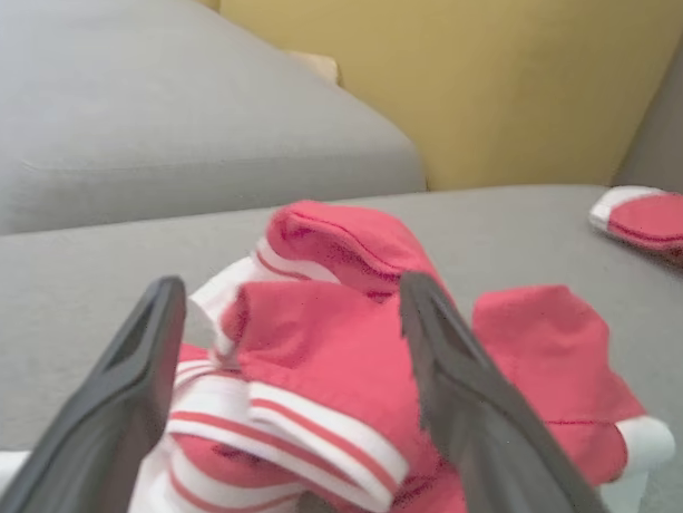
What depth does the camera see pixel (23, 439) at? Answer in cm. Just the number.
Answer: 21.4
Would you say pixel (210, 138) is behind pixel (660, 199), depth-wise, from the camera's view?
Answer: Yes
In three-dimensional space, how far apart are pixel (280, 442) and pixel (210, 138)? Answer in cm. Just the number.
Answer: 51.7
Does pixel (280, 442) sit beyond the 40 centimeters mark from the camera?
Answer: No
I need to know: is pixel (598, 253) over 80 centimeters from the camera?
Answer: No
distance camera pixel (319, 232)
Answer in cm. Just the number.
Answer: 22.4
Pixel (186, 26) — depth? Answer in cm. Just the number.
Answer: 101.8
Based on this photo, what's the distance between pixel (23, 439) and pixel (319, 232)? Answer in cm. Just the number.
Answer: 15.0
